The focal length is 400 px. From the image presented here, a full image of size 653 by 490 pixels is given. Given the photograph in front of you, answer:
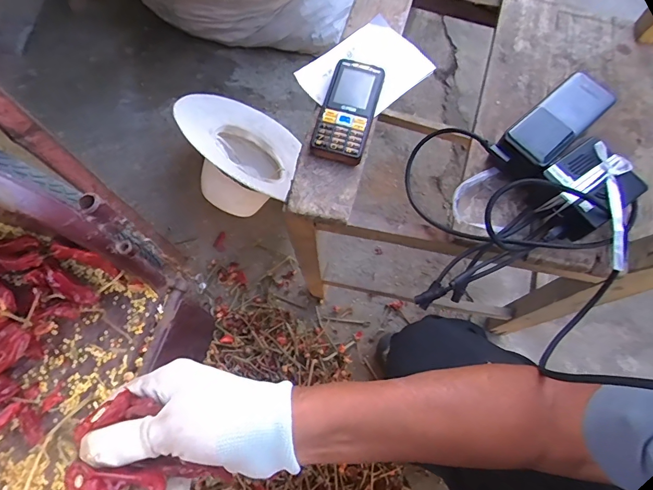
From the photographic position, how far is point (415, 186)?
904 mm

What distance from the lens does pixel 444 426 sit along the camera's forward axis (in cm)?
28.9

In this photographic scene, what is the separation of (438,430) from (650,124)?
409mm

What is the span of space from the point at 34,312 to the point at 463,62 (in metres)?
0.98

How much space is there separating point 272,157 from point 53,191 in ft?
1.62

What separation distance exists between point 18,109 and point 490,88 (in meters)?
0.50

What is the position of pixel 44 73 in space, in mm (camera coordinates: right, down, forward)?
(-716, -435, 1022)

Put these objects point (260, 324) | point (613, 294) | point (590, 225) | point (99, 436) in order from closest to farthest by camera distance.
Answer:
point (99, 436) → point (590, 225) → point (613, 294) → point (260, 324)

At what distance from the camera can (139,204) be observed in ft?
3.03

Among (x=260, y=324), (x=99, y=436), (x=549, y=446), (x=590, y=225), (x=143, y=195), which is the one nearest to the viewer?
(x=99, y=436)

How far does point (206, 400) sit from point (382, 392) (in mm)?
119

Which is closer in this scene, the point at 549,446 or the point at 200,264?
the point at 549,446

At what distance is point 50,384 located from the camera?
0.41m

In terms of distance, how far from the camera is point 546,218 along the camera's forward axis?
413 millimetres

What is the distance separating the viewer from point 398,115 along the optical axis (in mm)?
785

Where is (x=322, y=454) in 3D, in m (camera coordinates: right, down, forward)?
(-0.003, 0.141, 0.271)

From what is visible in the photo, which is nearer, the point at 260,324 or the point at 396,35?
the point at 396,35

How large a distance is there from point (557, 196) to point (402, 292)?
345mm

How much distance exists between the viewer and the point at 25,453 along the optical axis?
1.277ft

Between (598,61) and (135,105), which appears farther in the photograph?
(135,105)

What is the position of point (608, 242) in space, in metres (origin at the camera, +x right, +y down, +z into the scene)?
(0.268, -0.003, 0.383)

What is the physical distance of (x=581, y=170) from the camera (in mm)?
384

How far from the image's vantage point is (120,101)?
995 mm
